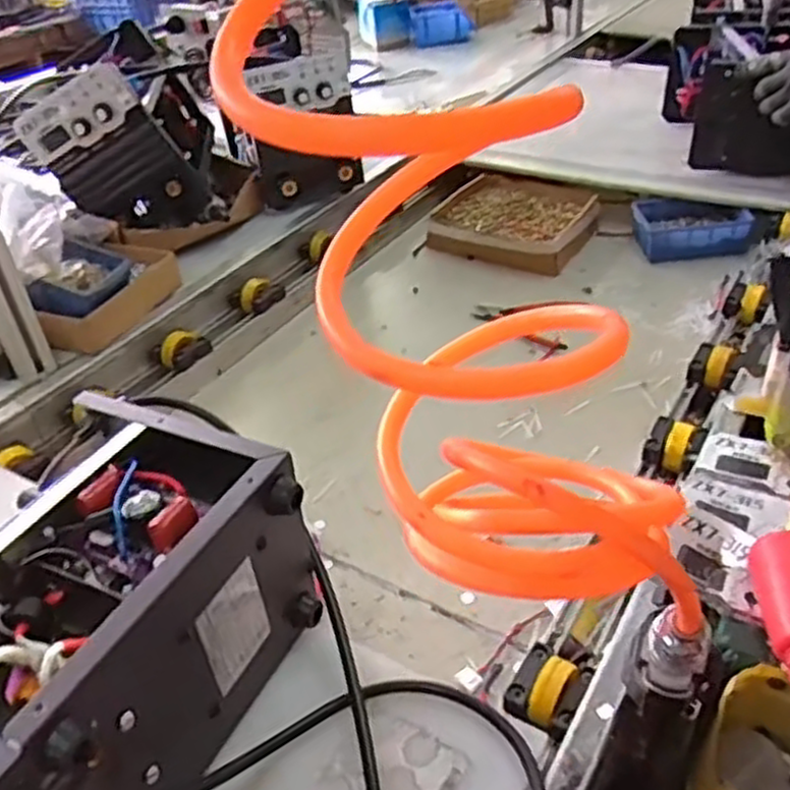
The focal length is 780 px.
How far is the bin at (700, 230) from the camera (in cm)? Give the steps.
Edge pixels: (633, 232), (755, 221)
Real span: about 17.7 cm
Span in pixels = sqrt((755 - 633)^2 + (232 - 221)^2) = 122 px
Distance from the camera = focal length * real span / span in pixels = 780 * 17.7 / 122 = 113.2 cm
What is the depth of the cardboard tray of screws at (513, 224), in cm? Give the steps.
Edge pixels: (438, 207), (591, 237)
Real span: about 24.1 cm
Span in pixels = sqrt((591 - 438)^2 + (237 - 207)^2) = 156 px
Distance from the camera = focal length * real span / span in pixels = 780 * 24.1 / 156 = 120.5 cm
